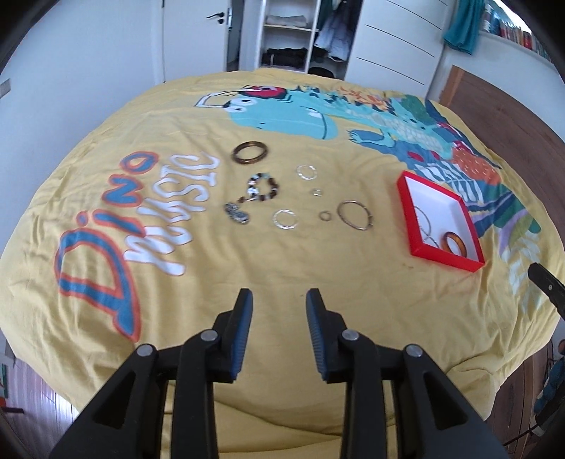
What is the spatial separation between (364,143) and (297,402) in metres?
0.607

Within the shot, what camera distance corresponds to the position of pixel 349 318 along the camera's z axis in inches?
9.96

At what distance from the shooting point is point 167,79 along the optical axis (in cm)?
158.6

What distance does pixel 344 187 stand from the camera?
409mm

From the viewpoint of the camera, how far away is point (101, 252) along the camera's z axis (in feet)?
0.818

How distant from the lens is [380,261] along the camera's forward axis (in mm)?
313

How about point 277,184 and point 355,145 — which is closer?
point 277,184

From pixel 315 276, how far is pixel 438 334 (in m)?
0.223

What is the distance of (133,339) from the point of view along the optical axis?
195 mm

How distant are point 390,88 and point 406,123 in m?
0.871

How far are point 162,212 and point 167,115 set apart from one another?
0.433 m

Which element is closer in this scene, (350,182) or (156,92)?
(350,182)

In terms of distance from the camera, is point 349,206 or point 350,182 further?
point 350,182

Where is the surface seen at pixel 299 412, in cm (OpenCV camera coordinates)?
(2.1, 18.9, 17.9)

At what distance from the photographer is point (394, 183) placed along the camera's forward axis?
44.0 cm

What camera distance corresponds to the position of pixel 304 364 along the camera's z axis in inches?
8.38

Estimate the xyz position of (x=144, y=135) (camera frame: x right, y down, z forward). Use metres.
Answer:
(-0.370, -0.282, 0.459)
